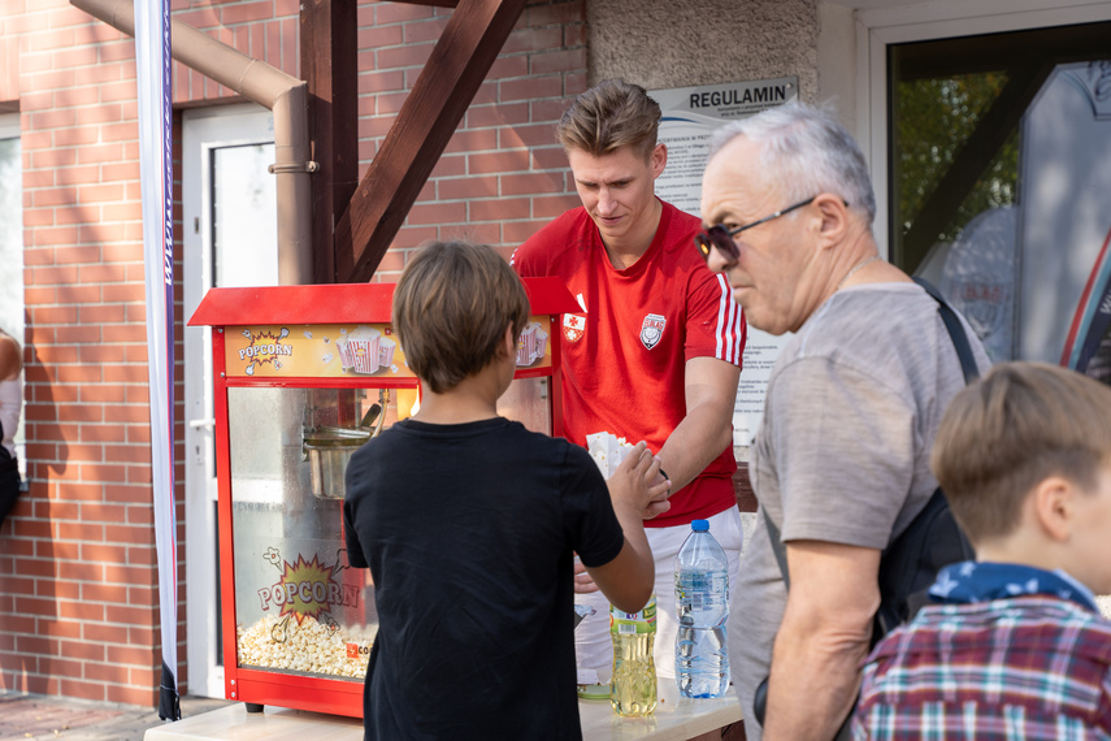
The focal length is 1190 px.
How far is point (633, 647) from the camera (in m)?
2.400
